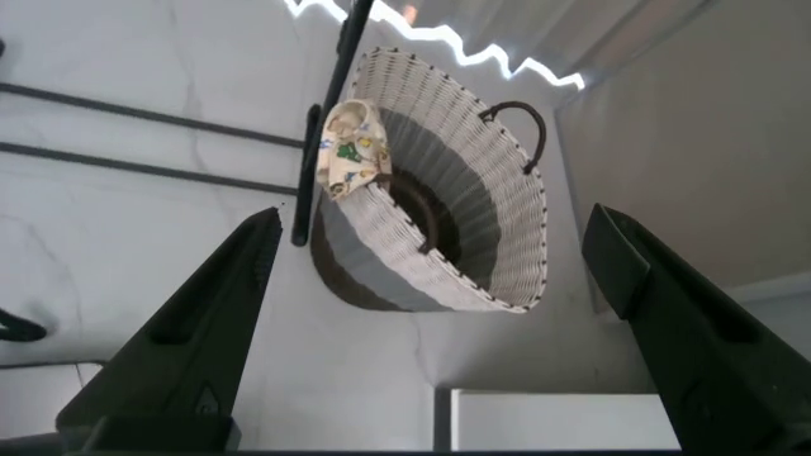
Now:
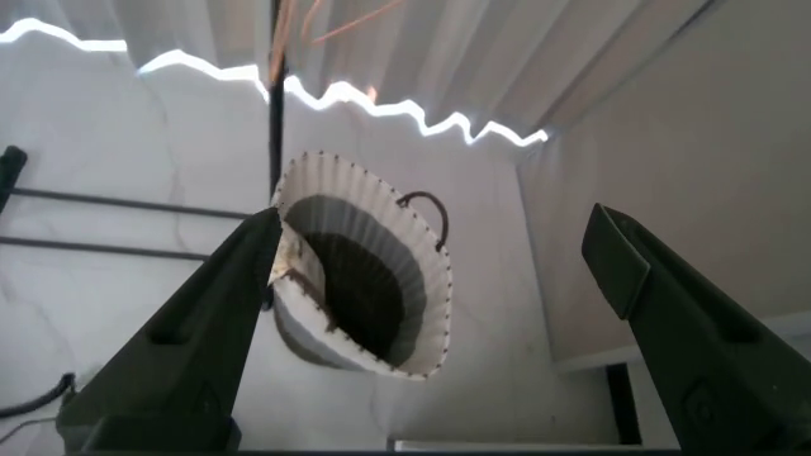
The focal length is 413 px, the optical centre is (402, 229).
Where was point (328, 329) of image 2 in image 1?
[420, 250]
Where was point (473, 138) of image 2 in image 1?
[511, 74]
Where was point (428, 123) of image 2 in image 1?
[467, 52]
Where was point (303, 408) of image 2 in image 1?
[344, 354]
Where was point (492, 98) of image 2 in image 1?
[537, 31]
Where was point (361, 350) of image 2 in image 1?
[460, 275]
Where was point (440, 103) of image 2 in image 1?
[483, 30]
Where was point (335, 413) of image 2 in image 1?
[378, 360]
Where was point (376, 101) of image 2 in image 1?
[413, 23]
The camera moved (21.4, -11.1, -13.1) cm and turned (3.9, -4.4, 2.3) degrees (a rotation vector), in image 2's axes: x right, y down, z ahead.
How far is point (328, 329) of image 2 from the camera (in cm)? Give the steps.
Match in image 1: (420, 250)
Lens distortion: small
With the camera's turn undone = (420, 250) rotated by (-3.9, 4.4, -2.3) degrees = (454, 277)
Shift in x = 454 - 328 = 126 px
Pixels from centre = 454 - 402 = 52 px
Depth = (focal length * move right - pixels from centre * move ahead) / shift = (413 * 21.4 - 52 * (-13.1)) / 126 = (8838.2 - (-681.2)) / 126 = 9519.4 / 126 = 75.6 cm
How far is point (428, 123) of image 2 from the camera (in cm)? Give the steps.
Match in image 1: (467, 52)
Lens distortion: small
With the camera's turn undone = (467, 52) rotated by (-3.9, 4.4, -2.3) degrees = (491, 79)
Shift in x = 491 - 428 = 63 px
Pixels from centre = 491 - 402 = 89 px
Depth = (focal length * move right - pixels from centre * move ahead) / shift = (413 * 21.4 - 89 * (-13.1)) / 63 = (8838.2 - (-1165.9)) / 63 = 10004.1 / 63 = 158.8 cm
